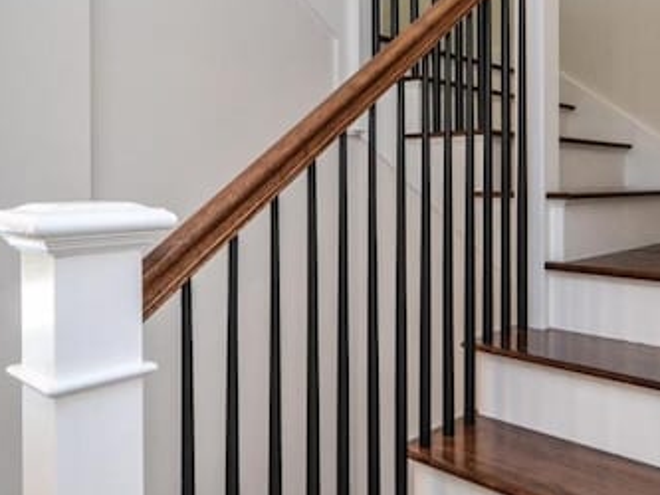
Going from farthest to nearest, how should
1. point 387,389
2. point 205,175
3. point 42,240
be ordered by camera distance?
point 387,389 > point 205,175 > point 42,240

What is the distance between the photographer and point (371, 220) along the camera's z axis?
1292 mm

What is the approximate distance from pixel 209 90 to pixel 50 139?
48cm

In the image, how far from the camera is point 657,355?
1.48 meters

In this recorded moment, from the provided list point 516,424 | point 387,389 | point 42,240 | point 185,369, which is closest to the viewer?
point 42,240

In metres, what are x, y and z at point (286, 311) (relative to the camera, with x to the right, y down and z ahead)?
(-0.12, 0.19, 2.13)

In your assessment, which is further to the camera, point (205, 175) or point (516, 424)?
point (205, 175)

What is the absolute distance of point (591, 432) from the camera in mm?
1401

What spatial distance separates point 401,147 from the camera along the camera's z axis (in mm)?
1387

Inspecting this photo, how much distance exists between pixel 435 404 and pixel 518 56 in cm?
122

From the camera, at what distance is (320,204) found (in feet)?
7.10

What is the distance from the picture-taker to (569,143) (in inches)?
88.9

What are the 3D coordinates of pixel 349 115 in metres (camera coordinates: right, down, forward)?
(0.04, -0.24, 1.24)

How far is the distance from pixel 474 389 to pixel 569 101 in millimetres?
1851

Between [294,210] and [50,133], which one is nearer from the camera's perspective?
[50,133]

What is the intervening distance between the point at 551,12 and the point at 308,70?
76 centimetres

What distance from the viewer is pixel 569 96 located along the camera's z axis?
2.95 metres

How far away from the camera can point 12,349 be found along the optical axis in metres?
1.61

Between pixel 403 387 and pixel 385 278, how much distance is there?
2.97 feet

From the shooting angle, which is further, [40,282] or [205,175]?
[205,175]

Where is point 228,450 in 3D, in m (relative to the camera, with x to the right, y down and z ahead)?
(-0.15, 0.31, 1.12)

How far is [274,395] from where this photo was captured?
119 cm

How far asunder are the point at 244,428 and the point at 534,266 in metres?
0.97
